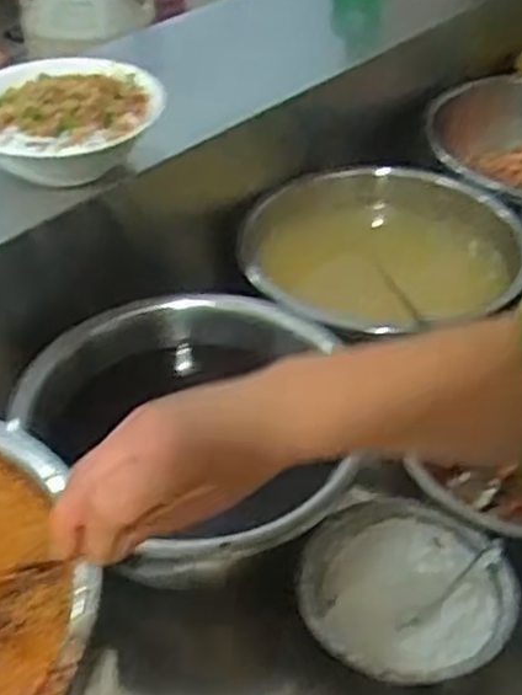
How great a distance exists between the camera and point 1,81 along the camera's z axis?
73.4cm

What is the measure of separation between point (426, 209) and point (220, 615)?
1.526ft

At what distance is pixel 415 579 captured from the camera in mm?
605

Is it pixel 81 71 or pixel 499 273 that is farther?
pixel 499 273

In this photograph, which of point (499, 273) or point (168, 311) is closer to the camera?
point (168, 311)

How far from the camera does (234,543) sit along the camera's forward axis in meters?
0.560

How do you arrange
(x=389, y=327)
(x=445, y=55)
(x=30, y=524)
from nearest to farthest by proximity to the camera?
(x=30, y=524)
(x=389, y=327)
(x=445, y=55)

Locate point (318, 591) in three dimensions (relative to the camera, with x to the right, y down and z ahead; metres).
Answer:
(0.042, 0.180, 0.626)

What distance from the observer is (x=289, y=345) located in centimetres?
78.2

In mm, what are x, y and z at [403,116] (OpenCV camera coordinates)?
(172, -281, 1068)

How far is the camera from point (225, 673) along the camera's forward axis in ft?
2.230

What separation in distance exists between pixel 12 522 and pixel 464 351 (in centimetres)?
30.0

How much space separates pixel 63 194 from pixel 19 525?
1.004ft

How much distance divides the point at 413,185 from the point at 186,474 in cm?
57.6

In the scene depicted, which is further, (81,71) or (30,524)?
(81,71)

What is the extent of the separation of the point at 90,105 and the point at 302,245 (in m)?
0.277

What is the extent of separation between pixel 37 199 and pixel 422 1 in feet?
1.999

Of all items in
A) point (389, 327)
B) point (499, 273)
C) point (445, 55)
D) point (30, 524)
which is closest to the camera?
point (30, 524)

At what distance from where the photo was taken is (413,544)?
0.622m

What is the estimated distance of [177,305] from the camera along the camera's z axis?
2.448ft

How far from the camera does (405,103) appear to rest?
1055 mm

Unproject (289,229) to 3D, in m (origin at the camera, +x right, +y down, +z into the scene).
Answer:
(0.029, -0.121, 0.892)

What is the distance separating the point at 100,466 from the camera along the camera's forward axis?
41.2 centimetres
